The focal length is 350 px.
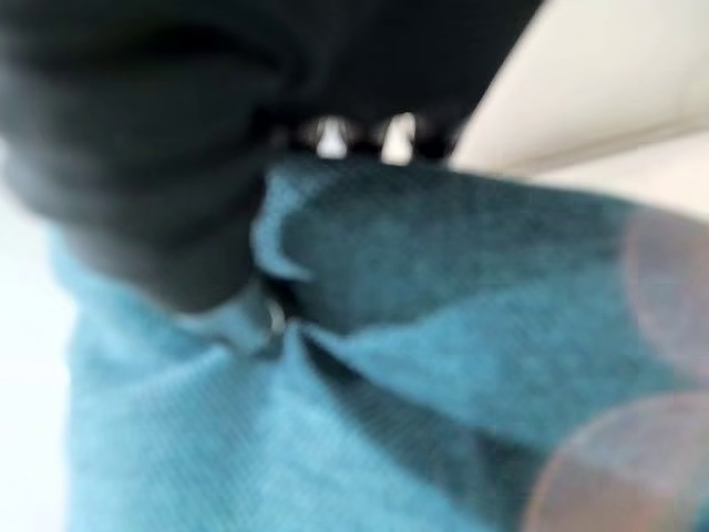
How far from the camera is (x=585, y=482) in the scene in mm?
87

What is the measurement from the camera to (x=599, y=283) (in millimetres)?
86

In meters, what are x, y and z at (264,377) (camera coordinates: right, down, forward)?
(-0.021, 0.027, 0.100)

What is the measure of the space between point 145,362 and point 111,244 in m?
0.054

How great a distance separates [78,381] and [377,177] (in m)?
0.104

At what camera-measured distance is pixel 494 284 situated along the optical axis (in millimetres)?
86

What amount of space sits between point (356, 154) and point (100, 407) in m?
0.101

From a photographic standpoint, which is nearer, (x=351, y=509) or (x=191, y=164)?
(x=191, y=164)

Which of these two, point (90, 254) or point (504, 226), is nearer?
point (90, 254)

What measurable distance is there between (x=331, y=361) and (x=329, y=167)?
53mm

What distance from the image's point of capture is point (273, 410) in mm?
98

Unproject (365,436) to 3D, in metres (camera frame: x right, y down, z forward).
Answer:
(0.007, 0.040, 0.092)

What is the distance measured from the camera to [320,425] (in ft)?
0.313

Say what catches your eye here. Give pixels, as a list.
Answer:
- cloth [389,389]

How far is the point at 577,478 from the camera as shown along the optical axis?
0.088m

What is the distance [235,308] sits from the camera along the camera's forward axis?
3.28 inches

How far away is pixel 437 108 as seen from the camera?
0.078m
